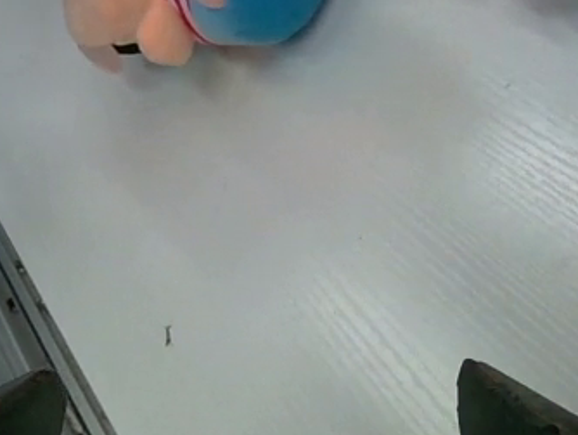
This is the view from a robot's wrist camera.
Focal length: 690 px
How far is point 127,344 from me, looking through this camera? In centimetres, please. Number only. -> 41.8
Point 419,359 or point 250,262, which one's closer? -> point 419,359
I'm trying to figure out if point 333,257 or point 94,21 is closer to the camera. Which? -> point 333,257
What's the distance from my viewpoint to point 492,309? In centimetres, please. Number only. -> 28.0
